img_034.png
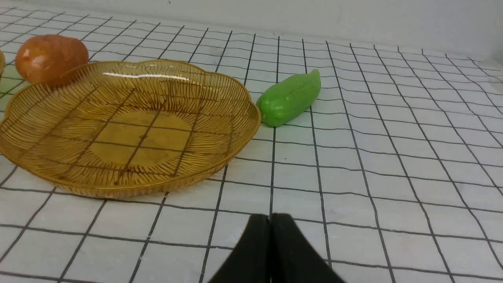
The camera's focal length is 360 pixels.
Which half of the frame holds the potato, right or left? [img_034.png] left
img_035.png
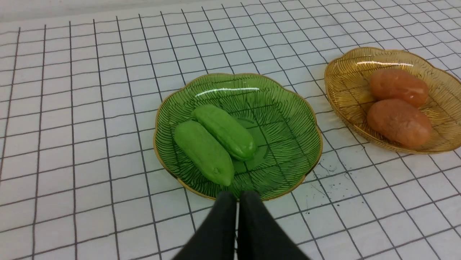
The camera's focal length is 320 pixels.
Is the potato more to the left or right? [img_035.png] right
